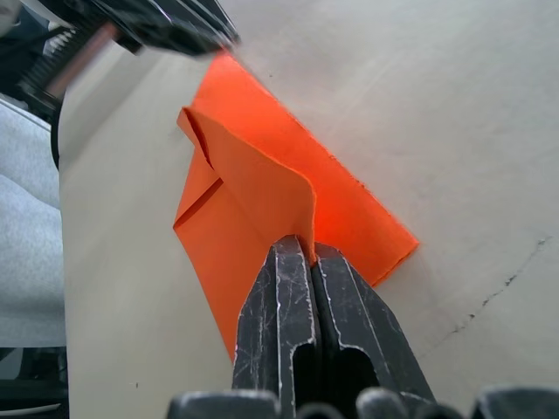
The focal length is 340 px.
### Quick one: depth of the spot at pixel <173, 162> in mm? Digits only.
198

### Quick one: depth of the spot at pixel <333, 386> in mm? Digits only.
57

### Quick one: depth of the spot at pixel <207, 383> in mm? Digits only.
128

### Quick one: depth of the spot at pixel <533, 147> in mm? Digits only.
93

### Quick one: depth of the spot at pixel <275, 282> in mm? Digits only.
68

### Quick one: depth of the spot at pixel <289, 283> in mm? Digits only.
67

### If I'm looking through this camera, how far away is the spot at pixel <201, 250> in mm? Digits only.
153

